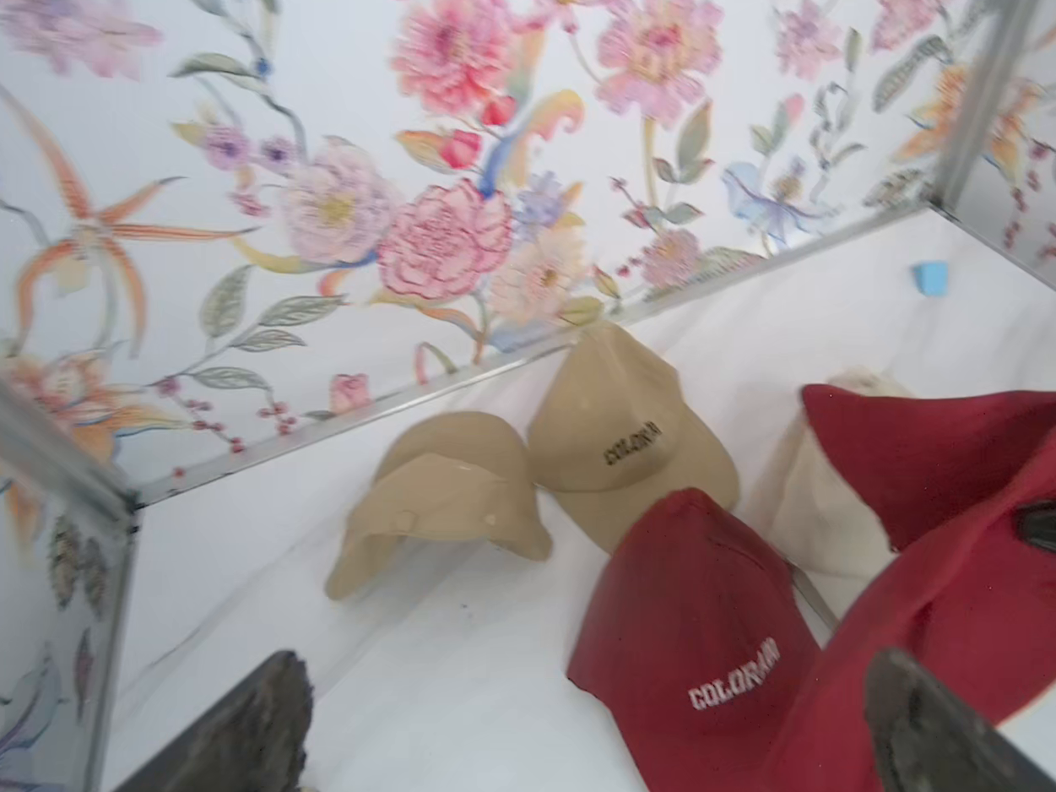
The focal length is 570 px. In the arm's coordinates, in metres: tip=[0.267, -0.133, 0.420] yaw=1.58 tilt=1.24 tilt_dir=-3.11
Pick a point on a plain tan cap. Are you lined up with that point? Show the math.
Plain tan cap: pixel (436, 499)
Where the gripper would land, going straight down: below the picture
Offset right in the picture ≈ -0.152 m
Offset up in the picture ≈ 0.224 m
Picture right, in the arm's axes = (cos(yaw), sin(yaw)) = (cos(1.58), sin(1.58)) = (-0.009, 1.000)
Picture up, in the arm's axes = (-sin(yaw), cos(yaw)) = (-1.000, -0.009)
Move = offset right × picture right + offset up × picture up = -0.152 × (-0.009, 1.000) + 0.224 × (-1.000, -0.009) = (-0.223, -0.154) m
Goal = tip + move = (0.267, -0.133) + (-0.223, -0.154) = (0.044, -0.287) m
Distance to move = √((-0.223)² + (-0.154)²) = 0.271 m
Lined up (within 0.02 m)? 0.271 ≥ 0.02, so no
